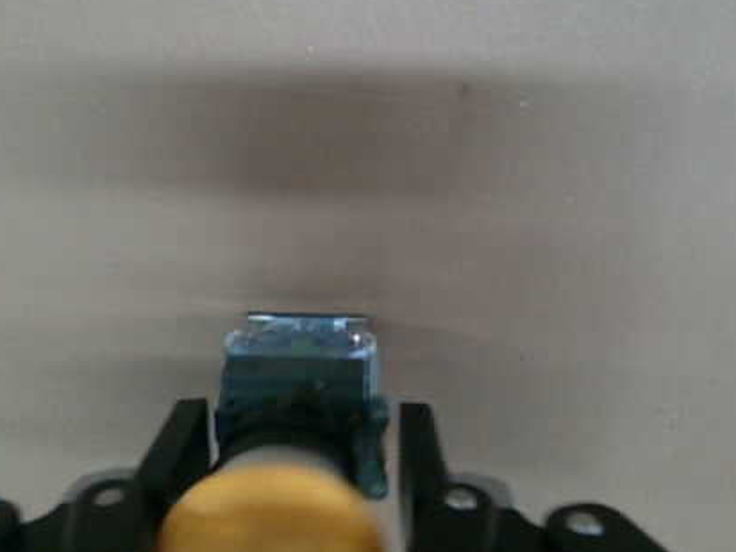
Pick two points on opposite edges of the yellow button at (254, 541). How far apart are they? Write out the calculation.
True size ≈ 3.6 cm
Opposite edges: (158, 541), (379, 541)
Apparent size = 379 − 158 = 221 px
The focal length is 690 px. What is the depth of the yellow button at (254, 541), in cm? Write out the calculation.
Distance = focal length × true size ÷ apparent size = 690 × 3.6 ÷ 221 = 11.2 cm
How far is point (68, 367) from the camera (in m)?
0.19
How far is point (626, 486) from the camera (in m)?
0.19
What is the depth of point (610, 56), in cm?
16.2
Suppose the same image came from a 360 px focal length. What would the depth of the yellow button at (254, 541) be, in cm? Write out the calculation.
Distance = focal length × true size ÷ apparent size = 360 × 3.6 ÷ 221 = 5.9 cm
